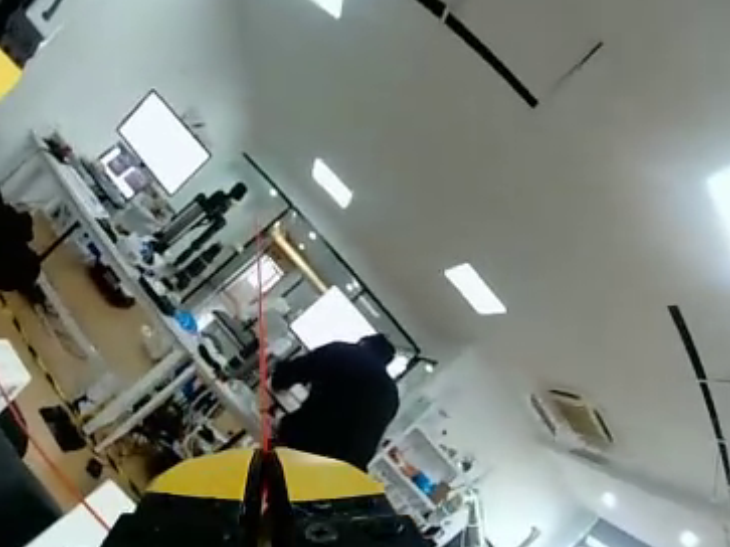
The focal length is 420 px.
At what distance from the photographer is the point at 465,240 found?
3.369m

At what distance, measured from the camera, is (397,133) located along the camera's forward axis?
3.014 m

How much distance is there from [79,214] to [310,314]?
133.1 cm

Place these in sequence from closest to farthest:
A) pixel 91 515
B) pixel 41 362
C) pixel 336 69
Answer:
pixel 91 515 → pixel 41 362 → pixel 336 69

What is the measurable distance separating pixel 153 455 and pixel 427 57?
276.5 cm

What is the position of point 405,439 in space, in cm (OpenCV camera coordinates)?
(50.7, 180.9, 443.8)

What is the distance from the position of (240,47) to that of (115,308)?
2851mm

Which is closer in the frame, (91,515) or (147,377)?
(91,515)

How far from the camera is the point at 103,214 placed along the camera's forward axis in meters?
1.914

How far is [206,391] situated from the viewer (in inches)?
113.81

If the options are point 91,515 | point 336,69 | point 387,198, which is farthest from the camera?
point 387,198

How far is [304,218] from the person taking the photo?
5942 millimetres

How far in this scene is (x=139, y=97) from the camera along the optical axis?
311.6 centimetres

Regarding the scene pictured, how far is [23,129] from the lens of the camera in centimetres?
219.5

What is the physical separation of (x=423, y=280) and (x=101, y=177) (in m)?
3.499

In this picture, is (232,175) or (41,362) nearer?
(41,362)

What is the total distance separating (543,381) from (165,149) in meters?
3.833

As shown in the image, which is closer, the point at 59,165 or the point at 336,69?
the point at 59,165

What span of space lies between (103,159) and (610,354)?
3599 mm

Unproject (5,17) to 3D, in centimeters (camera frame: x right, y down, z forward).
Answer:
(-13.2, -10.3, 9.6)

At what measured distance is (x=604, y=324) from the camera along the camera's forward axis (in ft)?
8.227

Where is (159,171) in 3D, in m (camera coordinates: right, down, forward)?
(-1.198, -0.614, 2.255)

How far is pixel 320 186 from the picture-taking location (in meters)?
5.178
